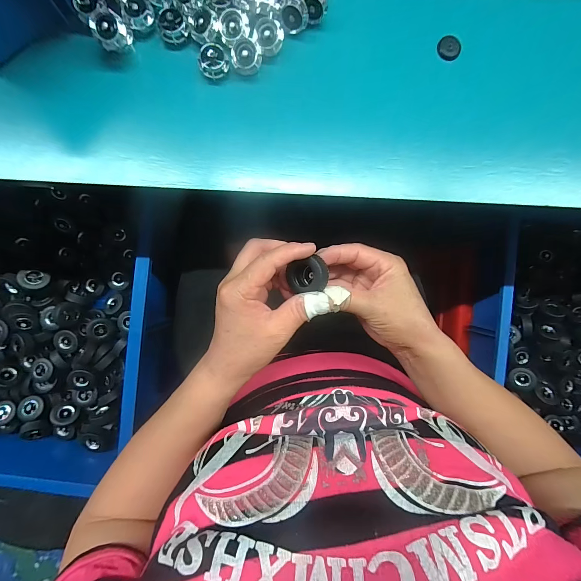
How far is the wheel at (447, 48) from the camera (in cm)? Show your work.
Opposite edges: (449, 35), (449, 61)
Real size ≈ 2.5 cm
Size in pixels = 61 − 35 = 26 px
Focal length ≈ 290 px
Distance from the camera = focal length × real size ÷ size in pixels = 290 × 2.5 ÷ 26 = 27.9 cm
